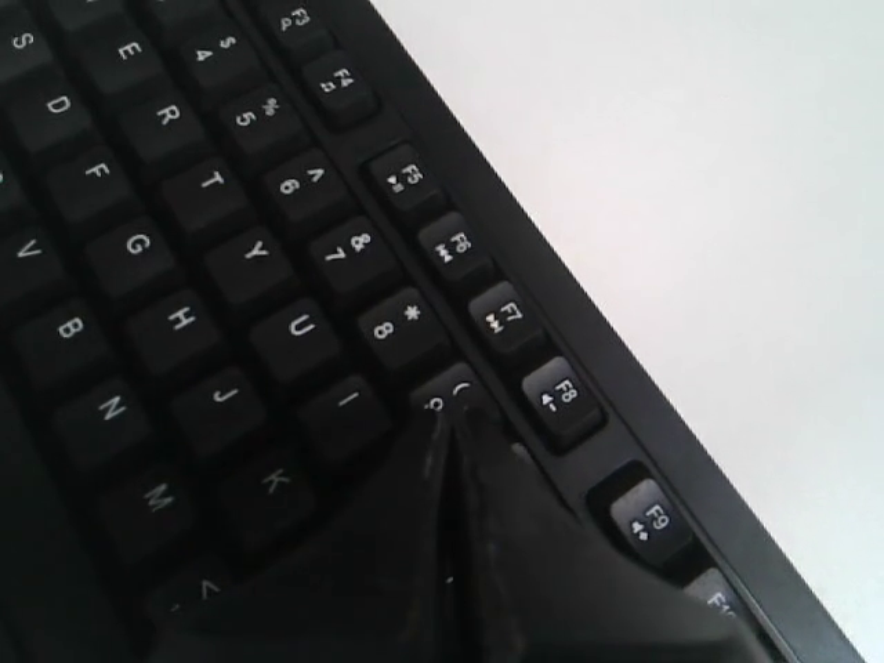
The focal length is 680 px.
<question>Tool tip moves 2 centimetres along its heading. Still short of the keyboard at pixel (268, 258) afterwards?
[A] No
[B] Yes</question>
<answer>B</answer>
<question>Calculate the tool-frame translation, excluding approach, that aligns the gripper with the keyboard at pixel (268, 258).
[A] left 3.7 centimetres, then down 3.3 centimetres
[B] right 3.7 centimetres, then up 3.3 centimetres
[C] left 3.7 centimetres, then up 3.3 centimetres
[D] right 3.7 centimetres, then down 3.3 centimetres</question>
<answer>C</answer>
